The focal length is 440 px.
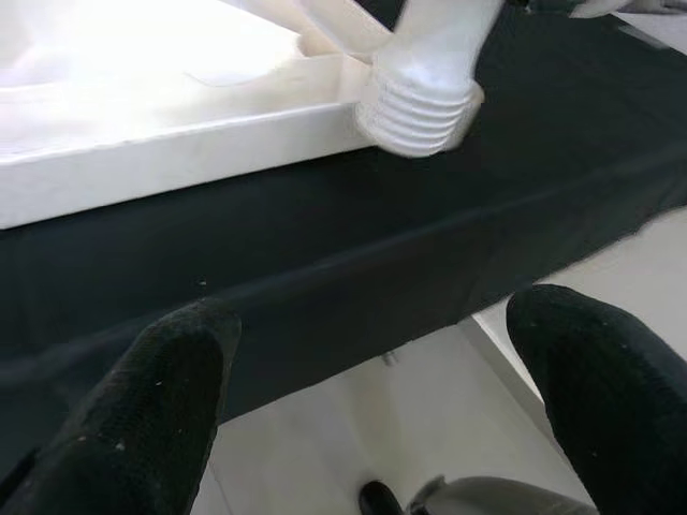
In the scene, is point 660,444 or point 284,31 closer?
point 660,444

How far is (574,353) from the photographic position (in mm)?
77

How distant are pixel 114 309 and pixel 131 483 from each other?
154 millimetres

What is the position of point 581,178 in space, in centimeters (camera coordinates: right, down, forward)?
(17.9, -6.0, 33.5)

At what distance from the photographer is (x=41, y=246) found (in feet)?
0.680

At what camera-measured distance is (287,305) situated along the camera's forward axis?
8.85 inches

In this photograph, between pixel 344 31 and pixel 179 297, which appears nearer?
pixel 179 297

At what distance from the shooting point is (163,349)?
0.073 m

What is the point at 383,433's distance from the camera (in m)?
0.865

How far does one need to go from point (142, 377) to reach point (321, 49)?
11.82 inches

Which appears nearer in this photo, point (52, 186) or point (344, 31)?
point (52, 186)

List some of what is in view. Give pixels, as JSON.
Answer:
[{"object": "ribbed corner socket", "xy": [421, 101]}]

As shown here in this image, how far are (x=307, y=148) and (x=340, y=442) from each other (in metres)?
0.729

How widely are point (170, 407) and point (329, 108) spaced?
201 millimetres

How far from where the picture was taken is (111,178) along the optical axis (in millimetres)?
212

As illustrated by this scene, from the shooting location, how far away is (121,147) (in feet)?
0.654

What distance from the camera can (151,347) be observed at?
7.4 cm

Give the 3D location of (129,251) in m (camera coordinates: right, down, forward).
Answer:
(-0.107, -0.002, 0.213)
